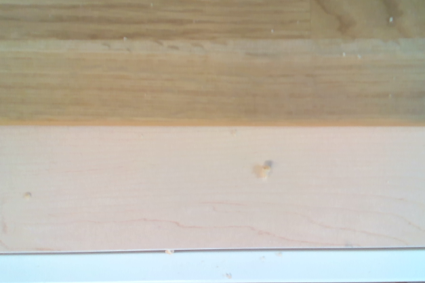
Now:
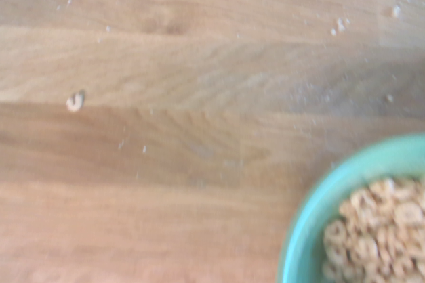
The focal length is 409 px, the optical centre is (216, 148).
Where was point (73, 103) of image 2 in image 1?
out of view
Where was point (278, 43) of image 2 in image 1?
out of view
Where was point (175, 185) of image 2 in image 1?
out of view
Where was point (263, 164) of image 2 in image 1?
out of view
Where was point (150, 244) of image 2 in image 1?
out of view
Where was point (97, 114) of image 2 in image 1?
out of view
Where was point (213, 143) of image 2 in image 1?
out of view
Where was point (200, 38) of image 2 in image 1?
out of view
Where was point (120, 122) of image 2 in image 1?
out of view
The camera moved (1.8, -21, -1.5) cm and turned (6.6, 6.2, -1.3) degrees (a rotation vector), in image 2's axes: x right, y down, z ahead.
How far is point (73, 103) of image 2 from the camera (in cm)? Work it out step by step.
In image 1: out of view, so can't triangulate
Depth by eye ≈ 26.9 cm
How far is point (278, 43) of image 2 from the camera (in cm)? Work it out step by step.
In image 1: out of view, so can't triangulate
Depth by eye ≈ 28.9 cm
